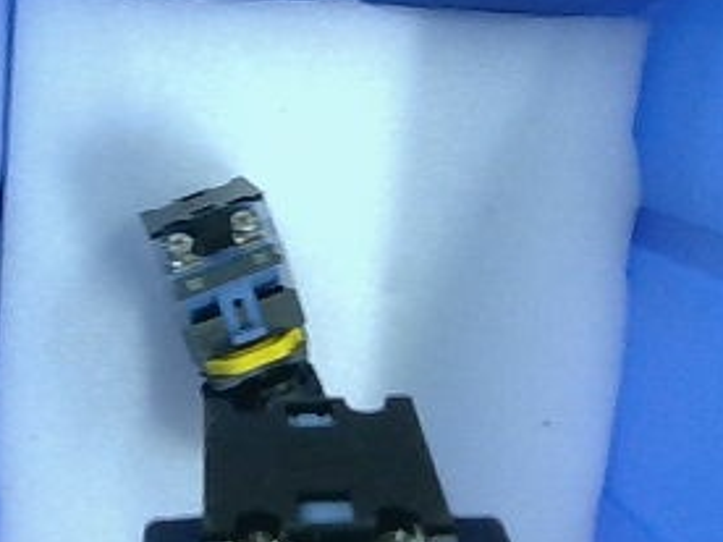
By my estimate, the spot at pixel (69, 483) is 32.2 centimetres from the camera.
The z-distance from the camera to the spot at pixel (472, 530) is 15.9 centimetres.
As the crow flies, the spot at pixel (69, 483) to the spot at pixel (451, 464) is 10.5 centimetres.
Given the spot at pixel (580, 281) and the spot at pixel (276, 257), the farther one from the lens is the spot at pixel (580, 281).
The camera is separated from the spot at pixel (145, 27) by 30.4 centimetres.
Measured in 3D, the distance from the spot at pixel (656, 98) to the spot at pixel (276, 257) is 11.8 centimetres.
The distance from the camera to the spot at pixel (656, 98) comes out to 33.4 centimetres.
